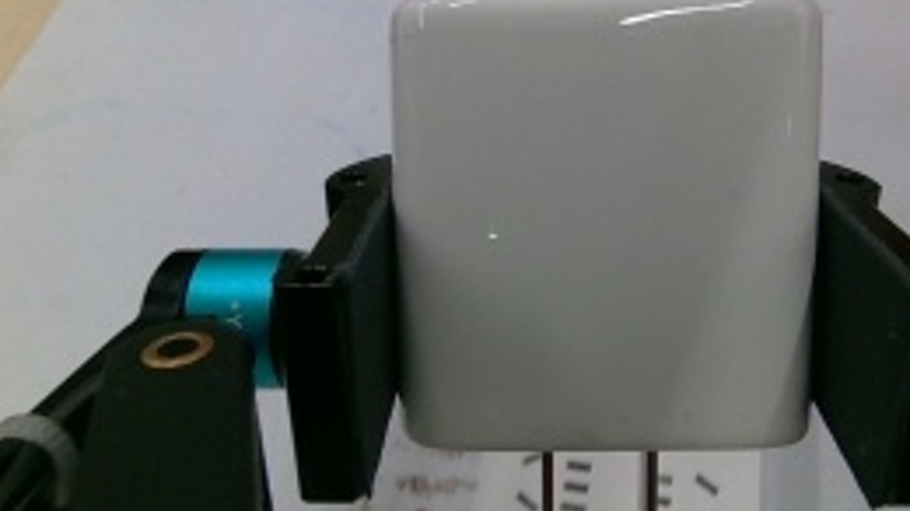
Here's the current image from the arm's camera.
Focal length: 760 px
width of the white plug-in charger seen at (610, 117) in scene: 5 cm
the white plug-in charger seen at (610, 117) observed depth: 9 cm
